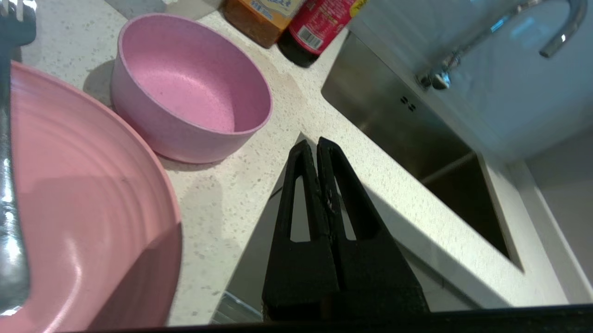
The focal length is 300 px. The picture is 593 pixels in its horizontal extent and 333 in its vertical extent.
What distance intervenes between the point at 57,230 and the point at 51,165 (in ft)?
0.133

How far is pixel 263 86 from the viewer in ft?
0.874

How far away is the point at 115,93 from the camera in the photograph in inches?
8.18

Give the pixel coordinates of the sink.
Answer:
(417,138)

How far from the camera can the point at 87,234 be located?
6.67 inches

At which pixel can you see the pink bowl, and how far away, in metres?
(190, 87), 0.272 metres

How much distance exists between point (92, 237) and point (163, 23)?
0.528ft

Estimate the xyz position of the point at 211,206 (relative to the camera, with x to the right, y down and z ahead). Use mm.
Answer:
(-63, 28, 229)

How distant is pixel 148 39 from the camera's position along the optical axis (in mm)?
228

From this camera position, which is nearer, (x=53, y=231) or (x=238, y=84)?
(x=53, y=231)

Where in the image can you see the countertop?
[223, 203]

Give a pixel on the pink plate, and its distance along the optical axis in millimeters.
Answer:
(83, 198), 177 millimeters

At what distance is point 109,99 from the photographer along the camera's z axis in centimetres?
22.7

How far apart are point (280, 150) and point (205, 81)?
0.098m

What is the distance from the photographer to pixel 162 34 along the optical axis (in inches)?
9.17

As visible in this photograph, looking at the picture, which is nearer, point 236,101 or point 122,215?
point 122,215

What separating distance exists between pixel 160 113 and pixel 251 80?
0.104 meters

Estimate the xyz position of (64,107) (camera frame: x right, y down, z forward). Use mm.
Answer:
(-143, -39, 187)

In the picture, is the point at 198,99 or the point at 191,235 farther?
the point at 198,99

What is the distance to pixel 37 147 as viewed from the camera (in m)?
0.176

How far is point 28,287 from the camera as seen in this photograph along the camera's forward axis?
5.67 inches
